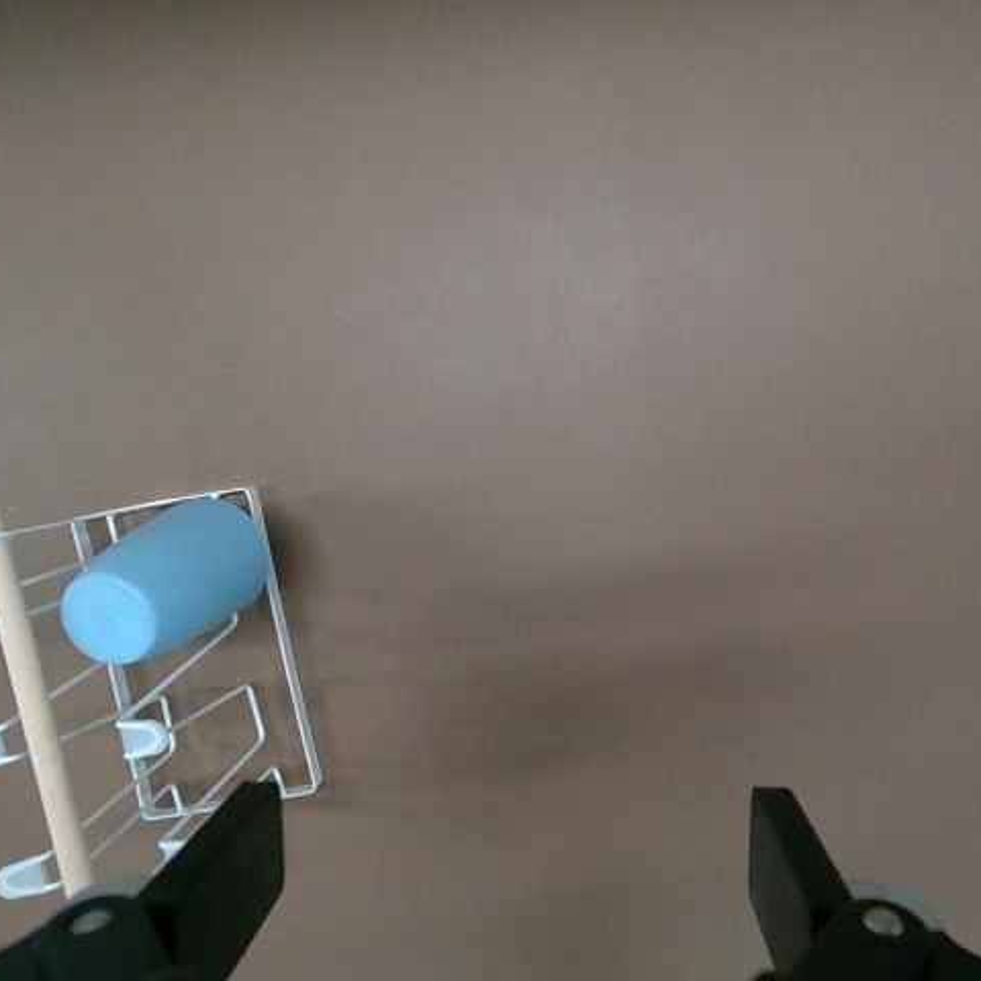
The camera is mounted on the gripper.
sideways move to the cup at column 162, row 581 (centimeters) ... left: 20.8
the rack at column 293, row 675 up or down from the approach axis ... down
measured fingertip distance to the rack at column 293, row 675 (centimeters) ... 44.9
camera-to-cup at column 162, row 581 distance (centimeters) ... 42.0
